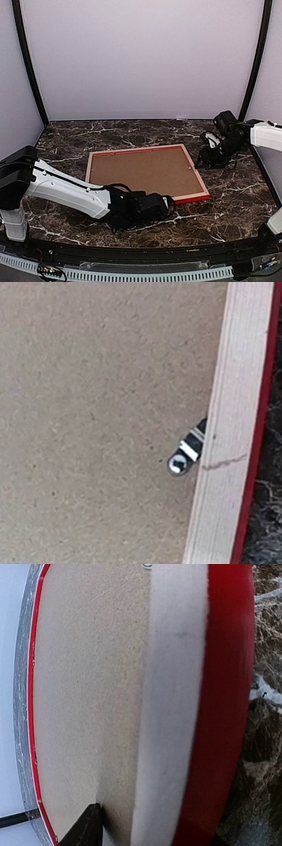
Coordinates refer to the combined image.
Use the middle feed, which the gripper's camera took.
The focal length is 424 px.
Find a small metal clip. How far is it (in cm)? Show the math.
Position in the image: (186, 453)
Endpoints: (174, 473), (206, 424)
Size in pixels = sqrt((206 - 174)^2 + (473 - 424)^2) = 59 px
True size: about 2.4 cm
Depth = focal length * true size / size in pixels = 424 * 2.4 / 59 = 17.2 cm
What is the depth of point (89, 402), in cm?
18.8
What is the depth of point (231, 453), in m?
0.16
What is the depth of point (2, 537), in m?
0.20
